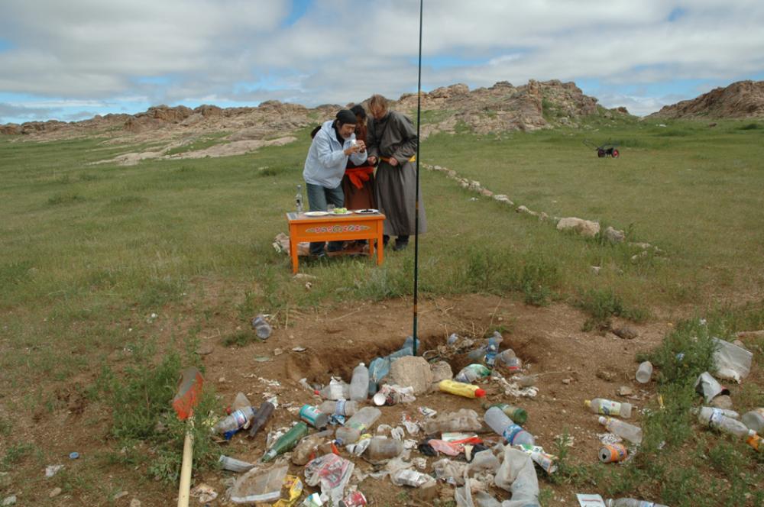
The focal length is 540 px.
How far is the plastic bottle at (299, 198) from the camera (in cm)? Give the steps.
Opposite edges: (298, 184), (299, 212)
Physical size ≈ 31.8 cm
Apparent size = √((299 − 298)² + (212 − 184)²) = 28 px
Depth = focal length × physical size / apparent size = 540 × 31.8 / 28 = 613.3 cm
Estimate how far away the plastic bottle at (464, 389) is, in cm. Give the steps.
Opposite edges: (437, 384), (485, 395)
Physical size ≈ 31.6 cm
Apparent size = √((485 − 437)² + (395 − 384)²) = 49 px
Depth = focal length × physical size / apparent size = 540 × 31.6 / 49 = 348.2 cm
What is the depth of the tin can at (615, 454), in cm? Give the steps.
Opposite edges: (598, 454), (628, 452)
Physical size ≈ 14.8 cm
Apparent size = √((628 − 598)² + (454 − 452)²) = 30 px
Depth = focal length × physical size / apparent size = 540 × 14.8 / 30 = 266.4 cm
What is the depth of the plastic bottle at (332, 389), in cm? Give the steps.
Opposite edges: (319, 391), (348, 391)
Physical size ≈ 19.0 cm
Apparent size = 348 − 319 = 29 px
Depth = focal length × physical size / apparent size = 540 × 19.0 / 29 = 353.8 cm
